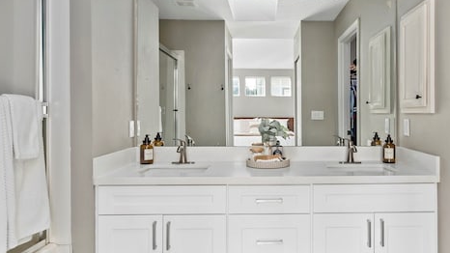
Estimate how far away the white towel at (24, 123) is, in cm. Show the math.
Endpoints: (19, 94), (32, 159)
Actual span ≈ 28.1 cm
Span in the image = sqrt((32 - 19)^2 + (159 - 94)^2) = 66 px
Focal length ≈ 340 px
Depth = focal length * actual span / span in the image = 340 * 28.1 / 66 = 144.8 cm
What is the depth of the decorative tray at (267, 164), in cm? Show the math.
Endpoints: (246, 164), (289, 164)
Actual span ≈ 26.8 cm
Span in the image = 289 - 246 = 43 px
Depth = focal length * actual span / span in the image = 340 * 26.8 / 43 = 211.9 cm
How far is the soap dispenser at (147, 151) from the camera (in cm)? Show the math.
Endpoints: (147, 134), (146, 164)
Actual span ≈ 19.8 cm
Span in the image = sqrt((147 - 146)^2 + (164 - 134)^2) = 30 px
Depth = focal length * actual span / span in the image = 340 * 19.8 / 30 = 224.4 cm
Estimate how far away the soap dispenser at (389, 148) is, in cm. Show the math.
Endpoints: (389, 134), (388, 163)
Actual span ≈ 19.4 cm
Span in the image = sqrt((389 - 388)^2 + (163 - 134)^2) = 29 px
Depth = focal length * actual span / span in the image = 340 * 19.4 / 29 = 227.4 cm
